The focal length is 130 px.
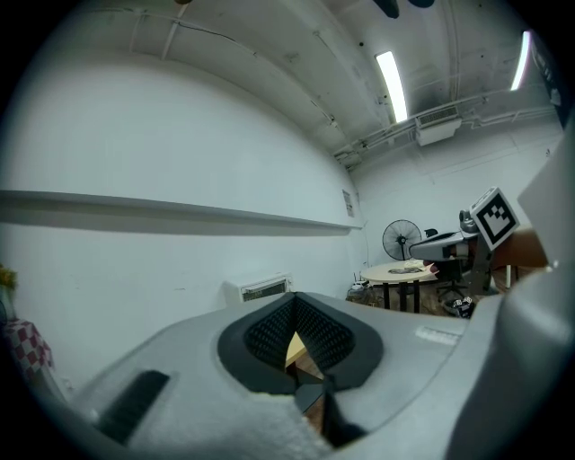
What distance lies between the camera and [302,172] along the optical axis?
5.252ft

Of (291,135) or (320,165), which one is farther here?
(320,165)

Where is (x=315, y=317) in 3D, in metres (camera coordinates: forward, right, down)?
(0.081, 0.016, 0.060)

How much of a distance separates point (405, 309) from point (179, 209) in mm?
2293

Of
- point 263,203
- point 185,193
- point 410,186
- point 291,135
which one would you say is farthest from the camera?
point 410,186

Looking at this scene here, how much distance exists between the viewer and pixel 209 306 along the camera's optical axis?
764 mm

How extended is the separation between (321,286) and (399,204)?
2548 mm

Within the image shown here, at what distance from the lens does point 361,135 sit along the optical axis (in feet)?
7.383

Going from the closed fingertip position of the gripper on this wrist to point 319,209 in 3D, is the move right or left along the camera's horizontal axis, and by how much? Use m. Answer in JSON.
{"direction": "right", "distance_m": 0.350}

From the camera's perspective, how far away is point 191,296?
705 millimetres

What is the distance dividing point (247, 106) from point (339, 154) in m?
2.185

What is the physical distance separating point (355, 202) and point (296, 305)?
3298mm

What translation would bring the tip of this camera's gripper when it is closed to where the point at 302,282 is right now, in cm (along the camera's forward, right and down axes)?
(132.2, 11.3, 54.6)

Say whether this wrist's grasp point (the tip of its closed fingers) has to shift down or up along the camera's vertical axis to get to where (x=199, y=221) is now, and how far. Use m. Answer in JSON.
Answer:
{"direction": "up", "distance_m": 0.102}

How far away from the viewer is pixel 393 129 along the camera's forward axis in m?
2.010

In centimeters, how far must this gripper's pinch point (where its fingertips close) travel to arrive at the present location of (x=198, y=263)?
94.0

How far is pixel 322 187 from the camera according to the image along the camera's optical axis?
191.5cm

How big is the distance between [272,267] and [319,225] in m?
0.981

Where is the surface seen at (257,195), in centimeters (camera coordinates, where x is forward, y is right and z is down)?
(105.0, -27.1, -26.4)

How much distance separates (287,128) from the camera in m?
1.612

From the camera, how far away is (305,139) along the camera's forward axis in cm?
193.5

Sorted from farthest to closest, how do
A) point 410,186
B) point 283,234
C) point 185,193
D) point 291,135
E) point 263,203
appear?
1. point 410,186
2. point 291,135
3. point 283,234
4. point 263,203
5. point 185,193

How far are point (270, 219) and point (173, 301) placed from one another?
3.278 ft

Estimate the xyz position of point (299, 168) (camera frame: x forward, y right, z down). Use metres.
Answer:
(1.588, 0.102, -0.739)

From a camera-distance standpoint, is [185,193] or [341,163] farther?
[341,163]

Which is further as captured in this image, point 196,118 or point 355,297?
point 355,297

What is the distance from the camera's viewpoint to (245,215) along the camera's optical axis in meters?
1.037
